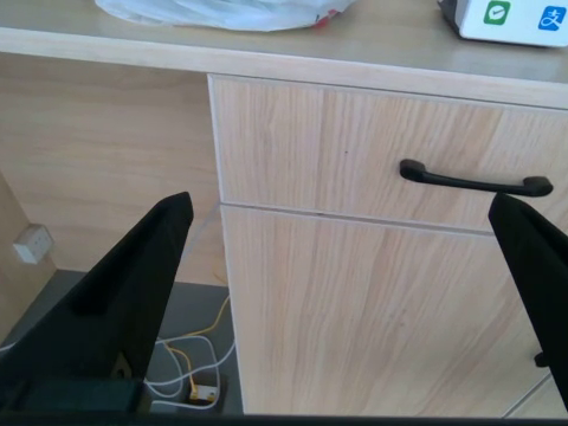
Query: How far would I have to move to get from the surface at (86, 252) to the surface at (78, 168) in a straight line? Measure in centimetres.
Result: 32.3
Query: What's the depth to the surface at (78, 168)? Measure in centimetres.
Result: 100.1
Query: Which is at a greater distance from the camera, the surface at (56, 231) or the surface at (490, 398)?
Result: surface at (56, 231)
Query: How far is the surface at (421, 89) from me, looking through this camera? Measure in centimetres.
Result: 26.9
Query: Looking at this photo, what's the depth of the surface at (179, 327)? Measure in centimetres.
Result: 113.2
